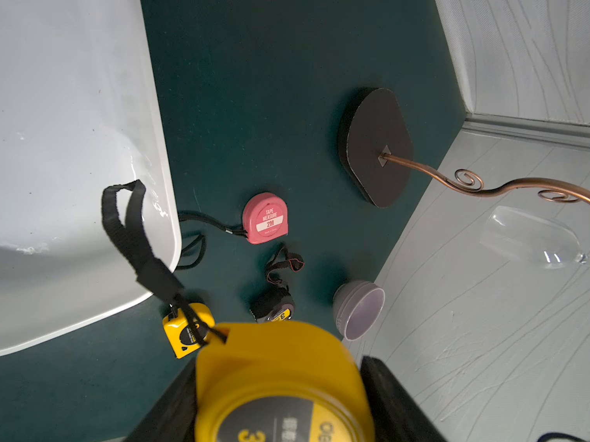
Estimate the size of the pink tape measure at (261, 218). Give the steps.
Real size ≈ 5.9 cm
Edge pixels: (243, 224), (287, 210)
Size in pixels = √((287 - 243)² + (224 - 210)²) = 46 px
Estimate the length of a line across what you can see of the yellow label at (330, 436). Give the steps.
Real size ≈ 1.1 cm
Edge pixels: (310, 434), (351, 439)
Size in pixels = √((351 - 310)² + (439 - 434)²) = 41 px
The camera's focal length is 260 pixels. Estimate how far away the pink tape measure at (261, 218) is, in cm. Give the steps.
Depth = focal length × real size / size in pixels = 260 × 5.9 / 46 = 33.3 cm
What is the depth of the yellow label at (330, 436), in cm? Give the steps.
Depth = focal length × real size / size in pixels = 260 × 1.1 / 41 = 7.0 cm
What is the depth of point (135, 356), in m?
0.311
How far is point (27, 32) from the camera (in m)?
0.168
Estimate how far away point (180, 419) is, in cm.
7.1
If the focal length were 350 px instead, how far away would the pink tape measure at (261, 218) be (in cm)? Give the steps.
Depth = focal length × real size / size in pixels = 350 × 5.9 / 46 = 44.9 cm
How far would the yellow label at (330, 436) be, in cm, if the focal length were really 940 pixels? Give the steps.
Depth = focal length × real size / size in pixels = 940 × 1.1 / 41 = 25.2 cm
